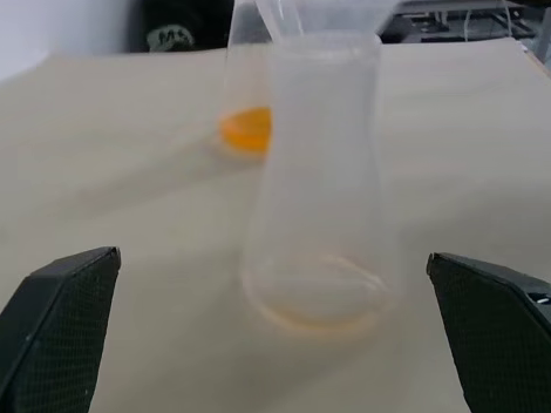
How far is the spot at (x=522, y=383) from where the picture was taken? ~7.2 centimeters
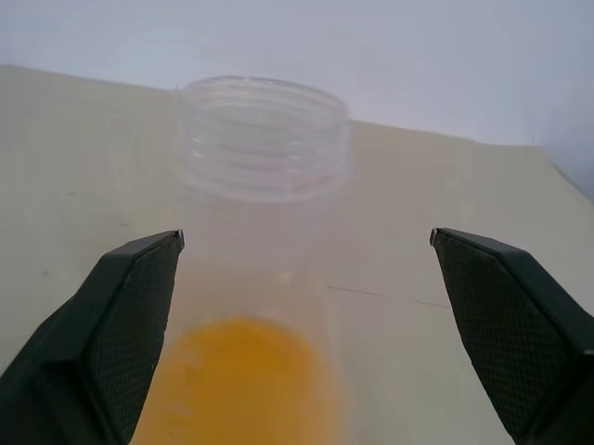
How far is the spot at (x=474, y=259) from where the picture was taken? ~8.0 centimeters
